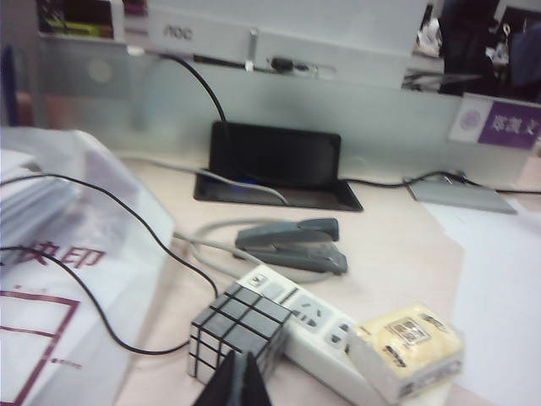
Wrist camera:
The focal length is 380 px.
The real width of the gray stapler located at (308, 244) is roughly 2 inches.
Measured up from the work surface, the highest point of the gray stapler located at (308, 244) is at 2 inches.
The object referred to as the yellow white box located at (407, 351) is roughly 3 inches long.
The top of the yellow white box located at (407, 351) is 3 inches above the work surface.
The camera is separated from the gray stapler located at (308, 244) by 17 inches.
